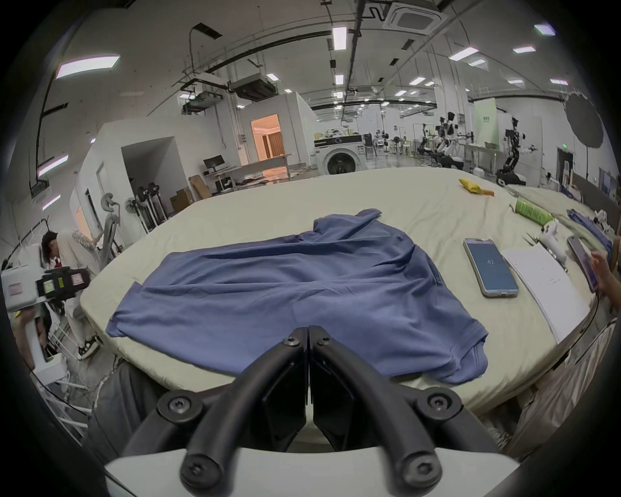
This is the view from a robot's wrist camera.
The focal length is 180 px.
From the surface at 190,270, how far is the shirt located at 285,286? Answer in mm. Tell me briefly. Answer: 259 mm or so.
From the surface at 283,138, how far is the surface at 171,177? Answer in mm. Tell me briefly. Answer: 4270 mm or so.
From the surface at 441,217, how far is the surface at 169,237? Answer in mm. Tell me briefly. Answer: 983 mm or so.
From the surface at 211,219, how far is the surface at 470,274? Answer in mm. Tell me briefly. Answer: 870 mm or so.
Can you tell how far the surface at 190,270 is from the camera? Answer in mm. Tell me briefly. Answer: Depth: 365 mm.
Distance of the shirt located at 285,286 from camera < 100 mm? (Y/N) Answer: N.
